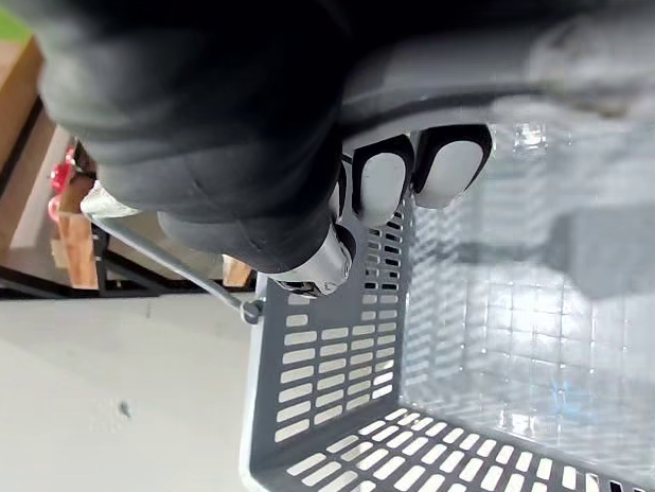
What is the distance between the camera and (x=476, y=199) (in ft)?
0.988

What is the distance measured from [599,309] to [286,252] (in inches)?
10.69

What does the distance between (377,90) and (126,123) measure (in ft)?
0.155

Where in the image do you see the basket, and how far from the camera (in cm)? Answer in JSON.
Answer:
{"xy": [337, 394], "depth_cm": 28.3}

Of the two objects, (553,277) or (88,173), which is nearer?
(553,277)

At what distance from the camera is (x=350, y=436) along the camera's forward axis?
0.884 ft

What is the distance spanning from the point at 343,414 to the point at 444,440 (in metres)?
0.087

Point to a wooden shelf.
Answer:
(10, 109)

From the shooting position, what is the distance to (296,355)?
0.252 m

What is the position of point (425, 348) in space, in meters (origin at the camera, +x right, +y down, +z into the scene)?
(0.098, 0.103, 0.322)

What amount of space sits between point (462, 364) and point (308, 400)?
0.486ft

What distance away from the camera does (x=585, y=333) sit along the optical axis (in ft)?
0.809

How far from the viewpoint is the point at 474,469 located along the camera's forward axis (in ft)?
0.761

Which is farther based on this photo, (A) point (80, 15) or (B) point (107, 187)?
(B) point (107, 187)

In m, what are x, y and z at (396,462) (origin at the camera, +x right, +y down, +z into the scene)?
(0.053, 0.167, 0.242)

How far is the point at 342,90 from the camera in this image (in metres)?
0.064

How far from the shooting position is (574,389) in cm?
24.5

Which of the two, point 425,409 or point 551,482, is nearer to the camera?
point 551,482

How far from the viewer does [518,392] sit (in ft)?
0.878

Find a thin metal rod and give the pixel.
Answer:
(172, 263)
